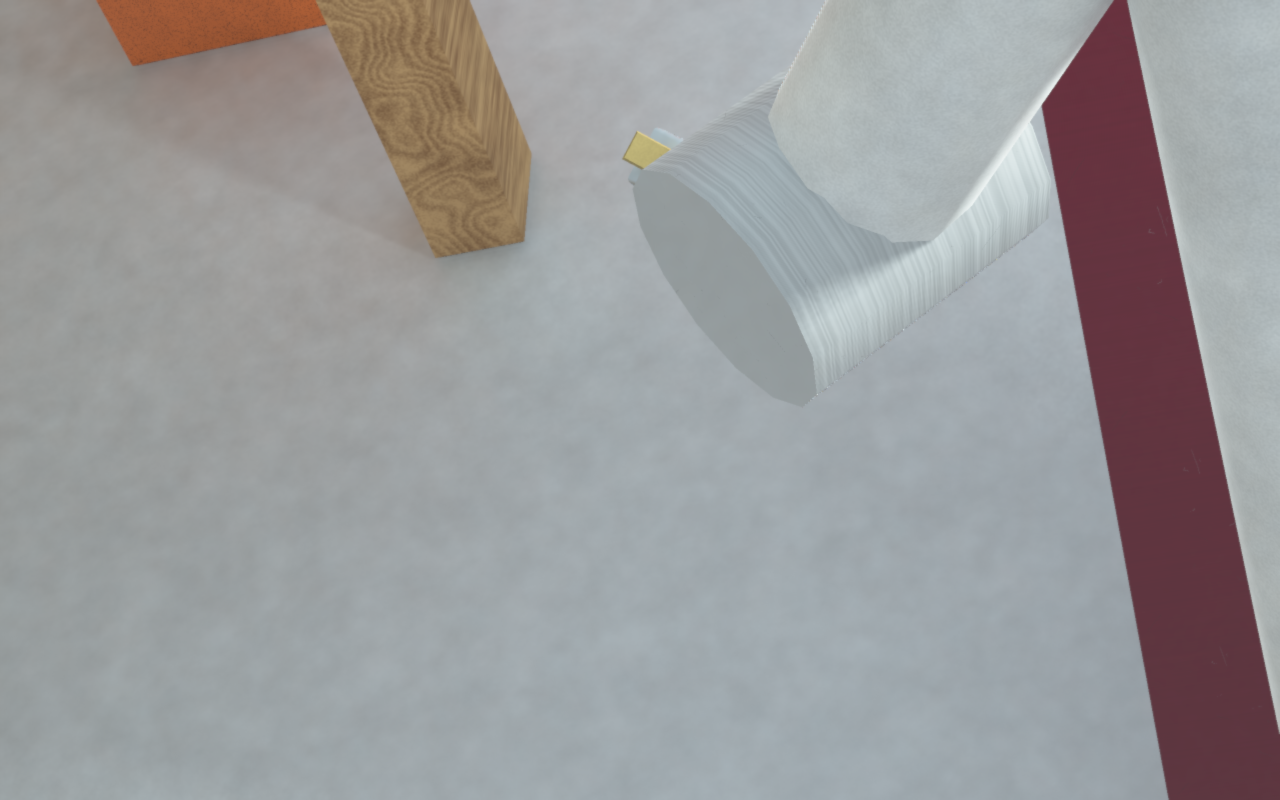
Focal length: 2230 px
Input: Between the spot at (848, 166) and the spot at (98, 770), what's closest to the camera?
Output: the spot at (848, 166)
Input: Is it the spot at (1212, 219) or the spot at (18, 780) that's farther from the camera?
Output: the spot at (18, 780)
Input: Is the spot at (914, 766) less than 1 meter from the camera?
Output: nope
Input: Could you estimate how far the spot at (1269, 419) is from the camera?
Output: 0.54 meters
